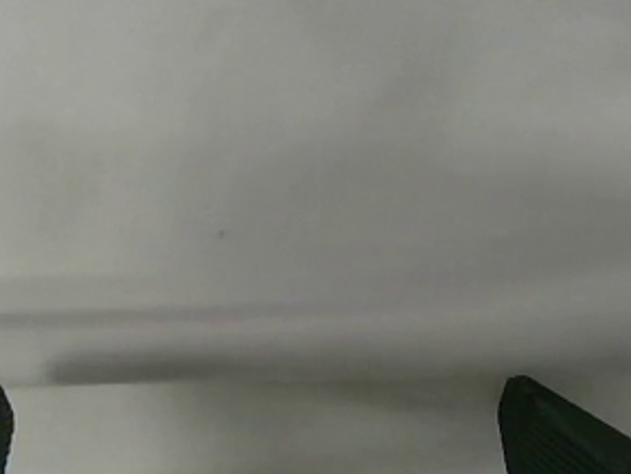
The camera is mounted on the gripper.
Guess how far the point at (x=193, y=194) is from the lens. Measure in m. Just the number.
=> 0.166
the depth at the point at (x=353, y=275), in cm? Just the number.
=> 16.1
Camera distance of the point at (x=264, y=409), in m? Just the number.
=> 0.172
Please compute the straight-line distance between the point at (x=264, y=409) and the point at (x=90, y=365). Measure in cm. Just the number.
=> 3.9
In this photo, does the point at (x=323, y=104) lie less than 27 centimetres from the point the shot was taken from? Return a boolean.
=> true
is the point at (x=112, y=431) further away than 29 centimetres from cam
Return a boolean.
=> false
